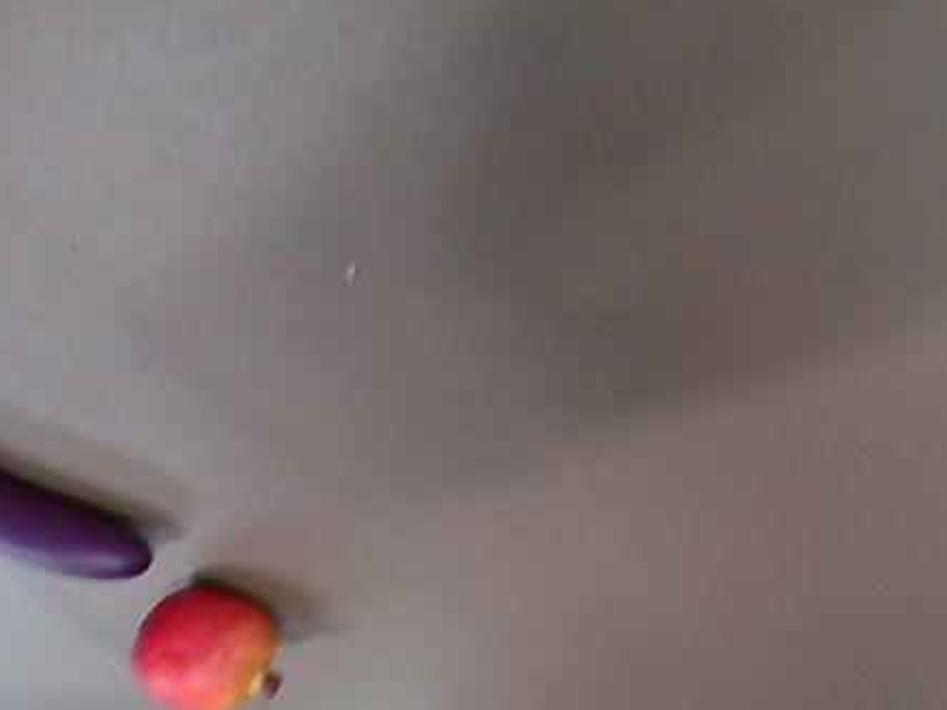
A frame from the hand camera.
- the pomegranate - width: 3.2 in.
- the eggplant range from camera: 17.4 in.
